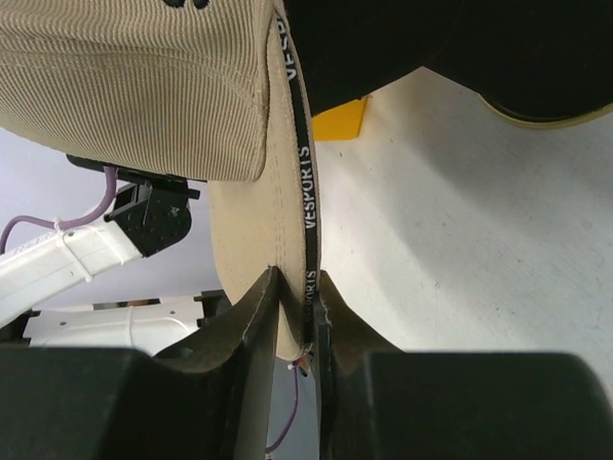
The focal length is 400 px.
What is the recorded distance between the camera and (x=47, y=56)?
0.315 ft

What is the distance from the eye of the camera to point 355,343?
80 mm

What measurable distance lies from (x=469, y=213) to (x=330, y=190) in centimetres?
23.5

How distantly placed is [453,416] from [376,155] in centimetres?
34.9

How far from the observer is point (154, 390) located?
0.041 m

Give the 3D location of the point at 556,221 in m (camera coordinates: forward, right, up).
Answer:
(0.196, 0.124, 0.004)

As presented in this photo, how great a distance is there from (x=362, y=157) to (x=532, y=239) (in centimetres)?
20.7

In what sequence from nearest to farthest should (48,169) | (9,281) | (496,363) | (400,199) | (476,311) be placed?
(496,363) < (476,311) < (400,199) < (9,281) < (48,169)

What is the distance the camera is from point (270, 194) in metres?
0.128

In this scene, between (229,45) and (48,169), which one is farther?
(48,169)

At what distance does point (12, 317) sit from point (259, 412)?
450 mm

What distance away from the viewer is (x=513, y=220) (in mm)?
222

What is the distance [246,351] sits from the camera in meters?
0.076

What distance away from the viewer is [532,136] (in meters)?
0.207

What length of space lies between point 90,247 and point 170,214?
0.299 ft

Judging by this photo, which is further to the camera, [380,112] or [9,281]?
[9,281]

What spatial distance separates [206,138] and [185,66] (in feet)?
0.077

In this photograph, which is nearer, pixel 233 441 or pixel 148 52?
pixel 233 441

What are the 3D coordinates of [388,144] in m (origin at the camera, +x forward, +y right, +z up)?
(0.345, 0.071, 0.074)

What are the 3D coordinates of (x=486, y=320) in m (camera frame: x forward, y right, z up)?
(0.245, 0.111, -0.056)

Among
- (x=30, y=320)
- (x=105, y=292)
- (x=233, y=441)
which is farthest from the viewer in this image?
(x=105, y=292)

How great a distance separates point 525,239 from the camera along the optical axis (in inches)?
8.45

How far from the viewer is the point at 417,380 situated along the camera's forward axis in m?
0.032
